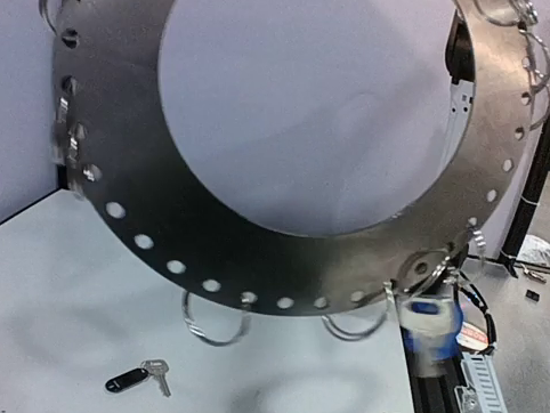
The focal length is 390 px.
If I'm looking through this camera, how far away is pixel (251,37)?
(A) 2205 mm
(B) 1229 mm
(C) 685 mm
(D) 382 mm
C
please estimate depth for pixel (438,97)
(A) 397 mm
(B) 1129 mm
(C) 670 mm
C
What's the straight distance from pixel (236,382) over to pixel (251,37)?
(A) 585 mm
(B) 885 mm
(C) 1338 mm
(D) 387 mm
A
